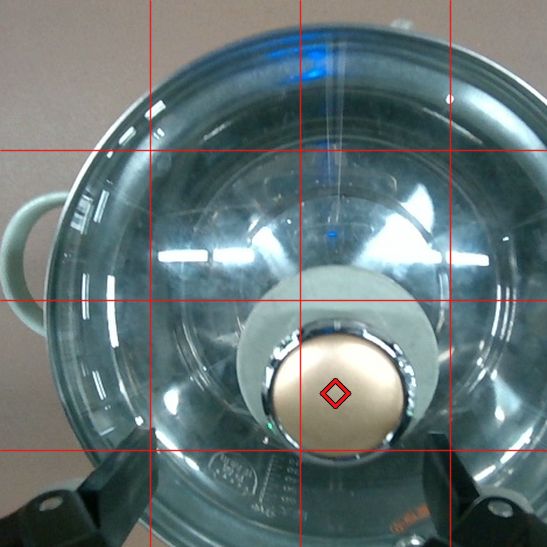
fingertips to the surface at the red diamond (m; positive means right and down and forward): [+0.015, -0.035, -0.034]
